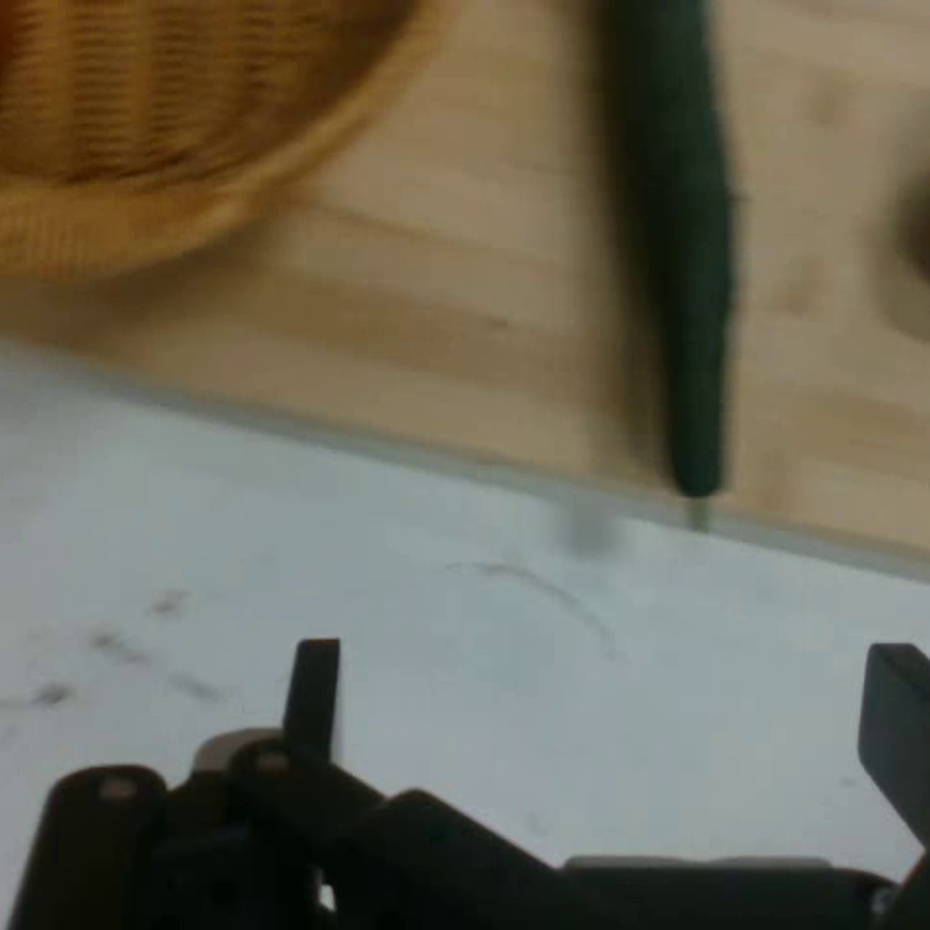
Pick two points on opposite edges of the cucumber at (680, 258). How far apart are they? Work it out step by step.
Actual size ≈ 3.0 cm
Opposite edges: (642, 264), (736, 250)
Size in the image = √((736 − 642)² + (264 − 250)²) = 95 px
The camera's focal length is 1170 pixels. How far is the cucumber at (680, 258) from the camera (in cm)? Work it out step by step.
Distance = focal length × actual size ÷ size in the image = 1170 × 3.0 ÷ 95 = 36.9 cm
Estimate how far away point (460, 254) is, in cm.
40.0
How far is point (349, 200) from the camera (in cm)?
40.2
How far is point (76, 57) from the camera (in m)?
0.36
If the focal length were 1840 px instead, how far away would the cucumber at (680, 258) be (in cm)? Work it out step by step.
Distance = focal length × actual size ÷ size in the image = 1840 × 3.0 ÷ 95 = 58.1 cm
